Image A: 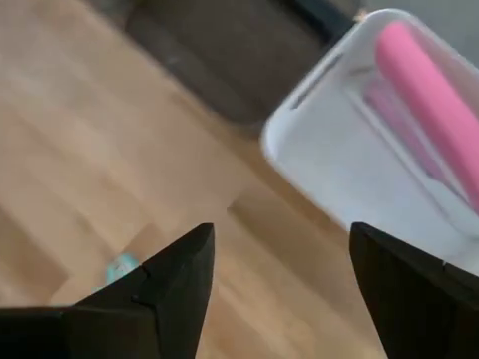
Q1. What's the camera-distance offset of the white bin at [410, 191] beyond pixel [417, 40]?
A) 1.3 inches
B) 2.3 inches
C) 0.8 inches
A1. B)

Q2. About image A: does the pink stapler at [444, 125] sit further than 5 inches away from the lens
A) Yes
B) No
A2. A)

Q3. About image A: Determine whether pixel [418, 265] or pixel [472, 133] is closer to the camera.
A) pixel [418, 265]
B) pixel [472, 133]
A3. A)

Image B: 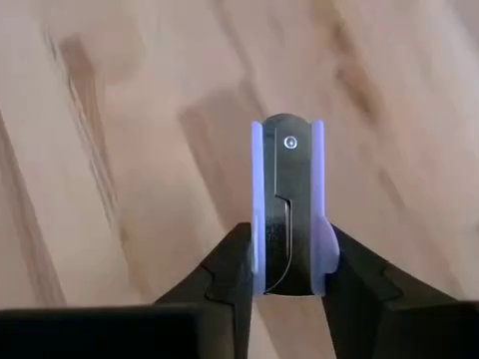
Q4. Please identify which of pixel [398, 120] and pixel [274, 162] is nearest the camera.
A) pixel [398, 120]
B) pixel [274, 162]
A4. B)

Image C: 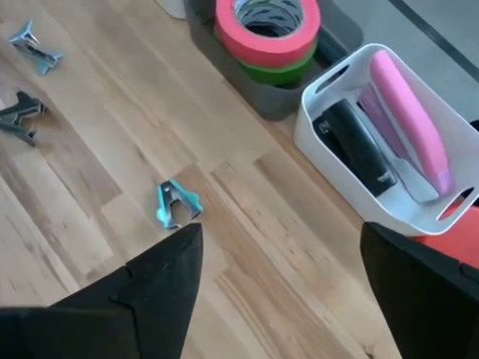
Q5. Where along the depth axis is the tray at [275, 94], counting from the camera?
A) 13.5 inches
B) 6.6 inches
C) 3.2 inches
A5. A)

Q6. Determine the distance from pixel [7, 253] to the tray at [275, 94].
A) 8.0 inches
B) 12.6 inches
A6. B)

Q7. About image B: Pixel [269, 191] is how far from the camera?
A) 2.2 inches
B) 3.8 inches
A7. B)

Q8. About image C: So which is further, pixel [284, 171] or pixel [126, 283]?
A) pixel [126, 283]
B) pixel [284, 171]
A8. B)

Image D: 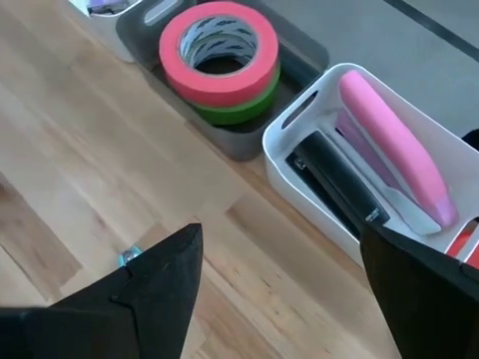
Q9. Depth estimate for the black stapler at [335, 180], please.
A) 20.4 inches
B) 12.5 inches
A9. B)

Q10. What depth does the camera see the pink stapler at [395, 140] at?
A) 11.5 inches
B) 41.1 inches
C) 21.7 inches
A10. A)

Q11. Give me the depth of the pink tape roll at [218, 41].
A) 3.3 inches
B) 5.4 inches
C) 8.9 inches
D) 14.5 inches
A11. D)

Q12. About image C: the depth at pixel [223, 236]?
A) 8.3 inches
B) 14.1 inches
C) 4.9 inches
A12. B)

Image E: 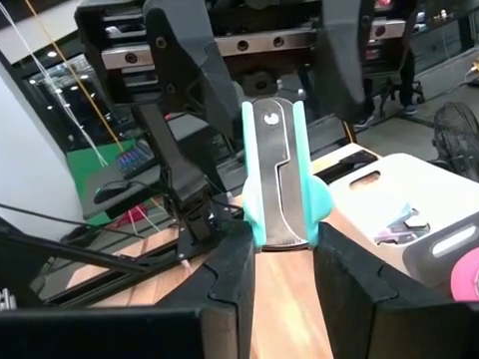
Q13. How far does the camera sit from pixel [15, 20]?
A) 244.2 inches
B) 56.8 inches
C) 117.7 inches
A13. C)

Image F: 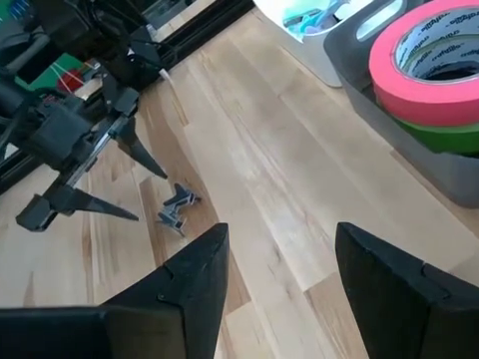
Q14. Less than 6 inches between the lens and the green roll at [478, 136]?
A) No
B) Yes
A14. A)

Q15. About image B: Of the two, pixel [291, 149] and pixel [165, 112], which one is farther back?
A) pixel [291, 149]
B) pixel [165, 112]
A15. B)

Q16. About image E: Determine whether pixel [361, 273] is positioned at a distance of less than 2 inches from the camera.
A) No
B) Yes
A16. A)

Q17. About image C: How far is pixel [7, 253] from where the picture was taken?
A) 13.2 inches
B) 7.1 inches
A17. A)

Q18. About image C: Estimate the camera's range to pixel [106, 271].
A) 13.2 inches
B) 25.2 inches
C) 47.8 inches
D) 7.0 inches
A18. A)

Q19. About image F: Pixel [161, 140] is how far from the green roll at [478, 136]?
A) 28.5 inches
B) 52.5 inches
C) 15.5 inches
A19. C)

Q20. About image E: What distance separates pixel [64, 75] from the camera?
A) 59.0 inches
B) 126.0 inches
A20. B)

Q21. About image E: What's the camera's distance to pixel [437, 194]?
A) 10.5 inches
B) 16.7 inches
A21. B)

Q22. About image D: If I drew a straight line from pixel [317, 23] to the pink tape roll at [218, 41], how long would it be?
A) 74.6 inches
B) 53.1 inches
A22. B)

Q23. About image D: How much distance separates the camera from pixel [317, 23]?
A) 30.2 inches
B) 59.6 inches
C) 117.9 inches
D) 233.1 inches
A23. B)

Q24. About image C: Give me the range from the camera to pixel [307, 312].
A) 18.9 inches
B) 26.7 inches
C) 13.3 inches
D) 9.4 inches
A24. C)

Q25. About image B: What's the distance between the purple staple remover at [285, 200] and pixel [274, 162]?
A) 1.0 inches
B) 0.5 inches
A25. B)

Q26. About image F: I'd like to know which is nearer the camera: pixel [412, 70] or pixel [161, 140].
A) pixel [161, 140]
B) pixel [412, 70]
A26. B)

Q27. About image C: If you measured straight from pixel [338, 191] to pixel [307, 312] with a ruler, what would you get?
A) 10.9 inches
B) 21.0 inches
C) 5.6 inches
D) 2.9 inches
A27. C)

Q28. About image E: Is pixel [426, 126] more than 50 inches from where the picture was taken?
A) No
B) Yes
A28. B)

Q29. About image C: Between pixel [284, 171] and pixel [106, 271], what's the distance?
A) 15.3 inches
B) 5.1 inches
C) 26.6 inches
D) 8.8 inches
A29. D)

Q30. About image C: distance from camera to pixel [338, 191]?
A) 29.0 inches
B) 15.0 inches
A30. B)

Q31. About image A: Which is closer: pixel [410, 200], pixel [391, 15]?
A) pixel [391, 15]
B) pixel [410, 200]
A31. A)

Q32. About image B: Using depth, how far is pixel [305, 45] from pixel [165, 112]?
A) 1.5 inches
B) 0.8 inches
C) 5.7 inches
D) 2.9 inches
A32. D)

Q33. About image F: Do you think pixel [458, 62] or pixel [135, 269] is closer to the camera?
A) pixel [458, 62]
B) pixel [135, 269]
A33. A)

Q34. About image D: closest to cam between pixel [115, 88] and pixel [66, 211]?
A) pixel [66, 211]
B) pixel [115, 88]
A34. A)

